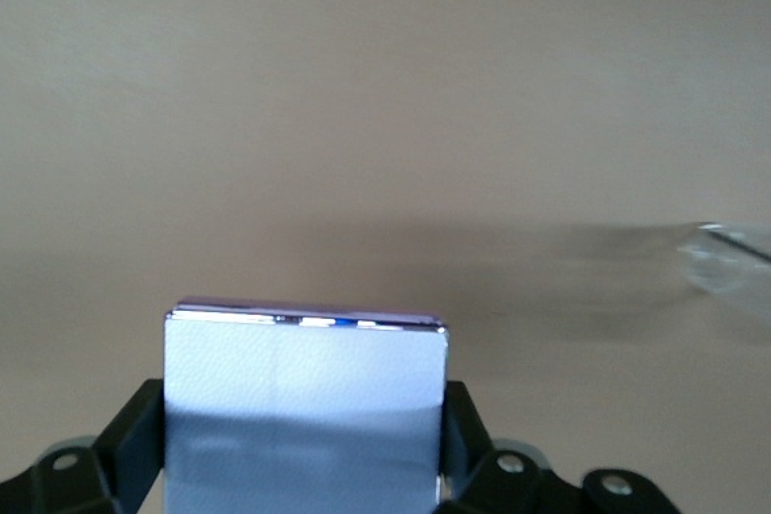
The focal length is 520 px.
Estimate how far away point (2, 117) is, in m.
0.39
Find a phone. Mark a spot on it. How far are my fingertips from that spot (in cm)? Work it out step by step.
Where the fingertips would meet: pixel (309, 400), depth ≈ 16.4 cm
Phone: pixel (303, 409), depth ≈ 13.5 cm
Forward = object depth − fingertip depth = 13.5 − 16.4 = -2.9 cm
Right of the fingertips ≈ 0.0 cm
Down from the fingertips ≈ -0.8 cm
Distance = √(forward² + right² + down²) = √((-2.9)² + 0.0² + (-0.8)²) = 3.0 cm
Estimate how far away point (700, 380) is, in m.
0.47
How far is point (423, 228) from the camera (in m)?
0.43
